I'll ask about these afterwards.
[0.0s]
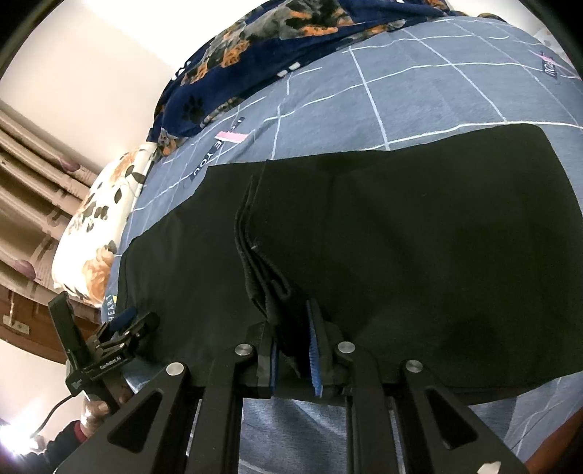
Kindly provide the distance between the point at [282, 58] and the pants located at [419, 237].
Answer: 40.2 centimeters.
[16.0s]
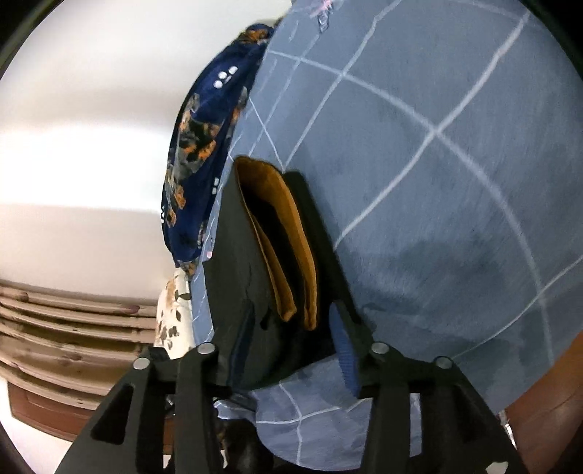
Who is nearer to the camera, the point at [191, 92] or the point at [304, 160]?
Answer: The point at [304, 160].
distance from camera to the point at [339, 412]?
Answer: 14.1 centimeters.
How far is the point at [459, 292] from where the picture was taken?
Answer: 8.4 centimeters.
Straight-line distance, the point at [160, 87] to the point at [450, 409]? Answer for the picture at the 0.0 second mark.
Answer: 85.8 centimeters.
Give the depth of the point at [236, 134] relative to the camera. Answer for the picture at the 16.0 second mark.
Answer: 44.5 centimeters.
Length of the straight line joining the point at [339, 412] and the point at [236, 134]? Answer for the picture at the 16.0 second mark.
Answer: 51.5 centimeters.
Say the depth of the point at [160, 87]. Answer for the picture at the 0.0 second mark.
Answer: 48.9 centimeters.
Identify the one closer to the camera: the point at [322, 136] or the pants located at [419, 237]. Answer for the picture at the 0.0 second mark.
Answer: The pants located at [419, 237].
